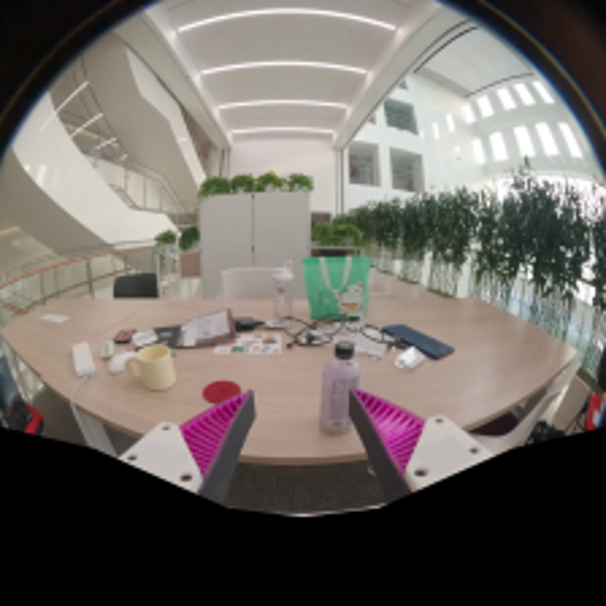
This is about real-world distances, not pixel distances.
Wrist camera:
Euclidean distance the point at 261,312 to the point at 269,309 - 0.05 meters
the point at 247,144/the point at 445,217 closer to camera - the point at 445,217
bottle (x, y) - 336,388
